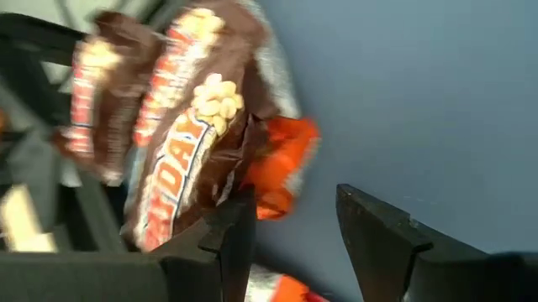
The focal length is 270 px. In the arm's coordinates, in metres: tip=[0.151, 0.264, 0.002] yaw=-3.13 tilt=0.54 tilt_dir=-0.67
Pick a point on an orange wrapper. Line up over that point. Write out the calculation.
Orange wrapper: at (275, 171)
Where the gripper would land: (296, 201)
Offset right in the picture ~ -0.005 m
Offset up in the picture ~ 0.013 m
Picture right, in the arm's axes = (cos(yaw), sin(yaw)) = (cos(-3.13), sin(-3.13)) = (-1.000, -0.012)
Picture up, in the arm's axes = (-sin(yaw), cos(yaw)) = (0.012, -1.000)
Move = offset right * picture right + offset up * picture up = -0.005 * (-1.000, -0.012) + 0.013 * (0.012, -1.000) = (0.005, -0.013) m
New position = tip + move = (0.151, 0.264) + (0.005, -0.013) = (0.156, 0.251) m
Length of the move = sqrt(0.005**2 + (-0.013)**2) = 0.014 m
Lined up already (within 0.02 m)? 0.014 < 0.02, so yes
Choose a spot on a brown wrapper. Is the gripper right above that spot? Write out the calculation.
Brown wrapper: at (116, 54)
Where the gripper would land: (296, 201)
Offset right in the picture ~ -0.066 m
Offset up in the picture ~ 0.060 m
Picture right, in the arm's axes = (cos(yaw), sin(yaw)) = (cos(-3.13), sin(-3.13)) = (-1.000, -0.012)
Picture up, in the arm's axes = (-sin(yaw), cos(yaw)) = (0.012, -1.000)
Move = offset right * picture right + offset up * picture up = -0.066 * (-1.000, -0.012) + 0.060 * (0.012, -1.000) = (0.067, -0.059) m
New position = tip + move = (0.151, 0.264) + (0.067, -0.059) = (0.218, 0.205) m
Length of the move = sqrt(0.067**2 + (-0.059)**2) = 0.089 m
Lined up (within 0.02 m)? 0.089 >= 0.02, so no
